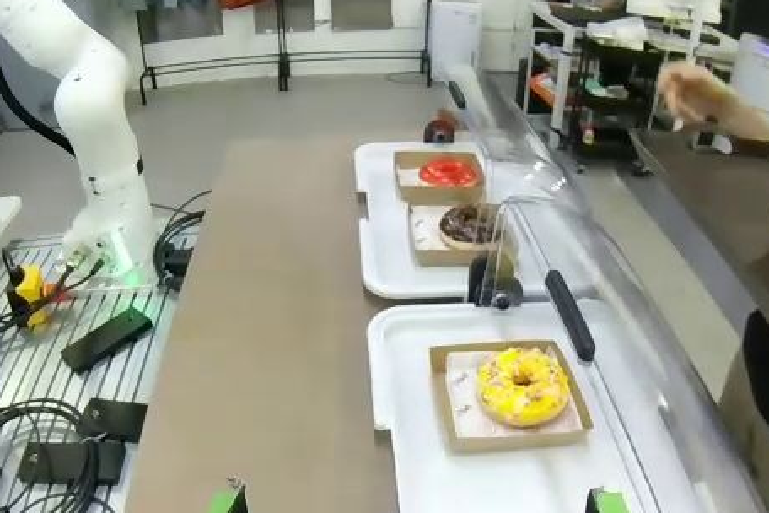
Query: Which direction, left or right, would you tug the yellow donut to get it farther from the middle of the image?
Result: right
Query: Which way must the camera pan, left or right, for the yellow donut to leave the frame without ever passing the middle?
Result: left
